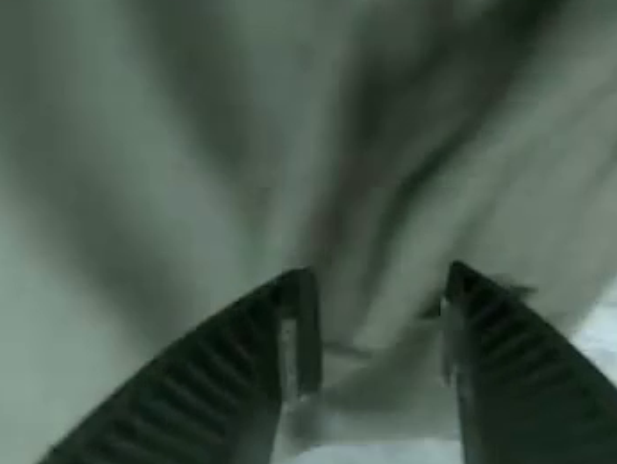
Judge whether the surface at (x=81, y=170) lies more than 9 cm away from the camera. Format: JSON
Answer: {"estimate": true}
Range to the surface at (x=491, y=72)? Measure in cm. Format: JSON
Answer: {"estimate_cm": 13.7}
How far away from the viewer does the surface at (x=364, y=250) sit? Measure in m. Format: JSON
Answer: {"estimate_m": 0.156}
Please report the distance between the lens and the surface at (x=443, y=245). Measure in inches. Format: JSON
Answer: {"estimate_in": 6.0}
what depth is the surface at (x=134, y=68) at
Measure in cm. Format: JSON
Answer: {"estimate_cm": 15.0}
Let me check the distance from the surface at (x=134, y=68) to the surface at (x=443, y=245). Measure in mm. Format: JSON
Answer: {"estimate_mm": 66}
